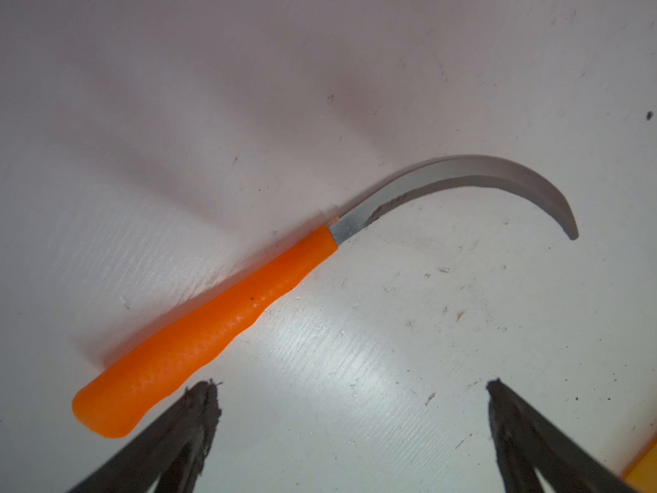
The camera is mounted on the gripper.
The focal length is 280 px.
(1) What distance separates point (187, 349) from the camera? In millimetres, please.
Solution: 141 millimetres
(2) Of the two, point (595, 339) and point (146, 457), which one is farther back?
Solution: point (595, 339)
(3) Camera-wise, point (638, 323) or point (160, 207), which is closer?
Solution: point (160, 207)
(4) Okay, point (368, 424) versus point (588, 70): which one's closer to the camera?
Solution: point (588, 70)
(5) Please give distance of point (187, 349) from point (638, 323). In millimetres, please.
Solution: 325 millimetres
